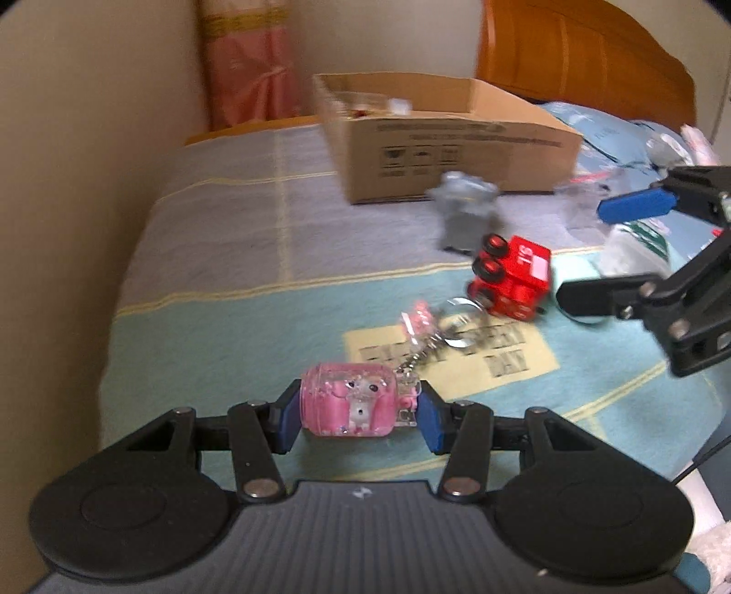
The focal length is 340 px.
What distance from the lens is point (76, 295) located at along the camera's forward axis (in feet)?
0.705

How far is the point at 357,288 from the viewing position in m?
0.216

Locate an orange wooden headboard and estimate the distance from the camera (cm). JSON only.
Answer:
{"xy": [580, 55], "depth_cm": 86.7}

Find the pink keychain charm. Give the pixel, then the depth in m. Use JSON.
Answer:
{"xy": [352, 404], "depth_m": 0.132}

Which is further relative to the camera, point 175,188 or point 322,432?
point 175,188

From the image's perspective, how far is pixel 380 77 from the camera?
1.317ft

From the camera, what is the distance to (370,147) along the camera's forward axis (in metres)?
0.240

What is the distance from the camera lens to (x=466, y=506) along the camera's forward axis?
2.05 inches

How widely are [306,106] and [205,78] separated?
454 mm

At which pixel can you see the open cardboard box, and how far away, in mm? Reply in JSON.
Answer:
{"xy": [462, 152], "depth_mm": 259}

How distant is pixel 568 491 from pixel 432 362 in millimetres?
131

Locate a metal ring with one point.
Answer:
(462, 320)

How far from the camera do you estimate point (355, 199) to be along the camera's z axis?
0.898 feet

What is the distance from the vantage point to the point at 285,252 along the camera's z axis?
236 millimetres

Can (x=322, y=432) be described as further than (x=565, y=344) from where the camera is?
No

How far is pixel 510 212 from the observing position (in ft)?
0.943

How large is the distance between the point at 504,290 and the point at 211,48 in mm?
890

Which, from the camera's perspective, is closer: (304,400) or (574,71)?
(304,400)

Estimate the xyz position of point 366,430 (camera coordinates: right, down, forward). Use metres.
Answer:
(0.002, 0.049, 0.131)

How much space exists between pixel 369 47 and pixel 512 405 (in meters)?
1.249

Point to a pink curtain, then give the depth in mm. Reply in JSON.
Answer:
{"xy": [249, 63], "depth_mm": 665}

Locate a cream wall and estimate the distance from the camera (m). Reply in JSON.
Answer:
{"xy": [92, 160], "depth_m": 0.236}

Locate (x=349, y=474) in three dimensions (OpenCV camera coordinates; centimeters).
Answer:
(-0.5, 7.4, 13.9)
